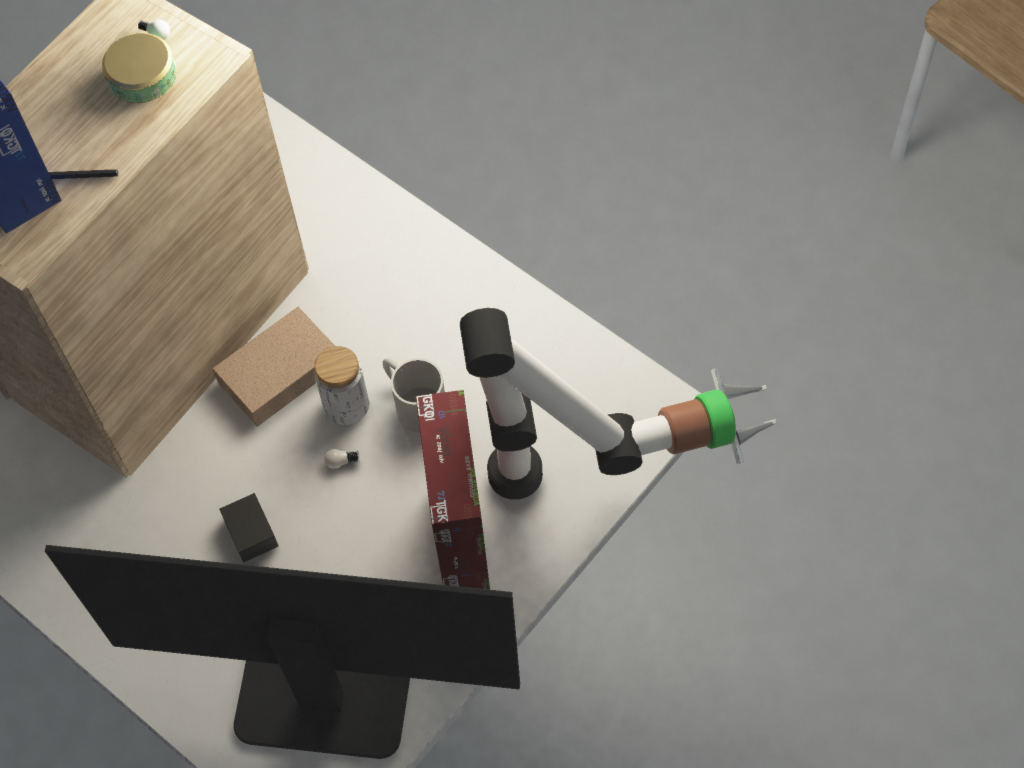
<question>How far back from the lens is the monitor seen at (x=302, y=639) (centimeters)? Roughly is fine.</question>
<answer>200 cm</answer>
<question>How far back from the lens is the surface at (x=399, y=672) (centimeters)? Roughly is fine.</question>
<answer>215 cm</answer>
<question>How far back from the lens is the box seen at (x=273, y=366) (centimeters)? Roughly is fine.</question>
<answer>244 cm</answer>
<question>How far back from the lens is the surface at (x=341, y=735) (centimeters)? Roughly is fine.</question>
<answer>222 cm</answer>
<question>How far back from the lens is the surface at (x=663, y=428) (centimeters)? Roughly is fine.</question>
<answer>226 cm</answer>
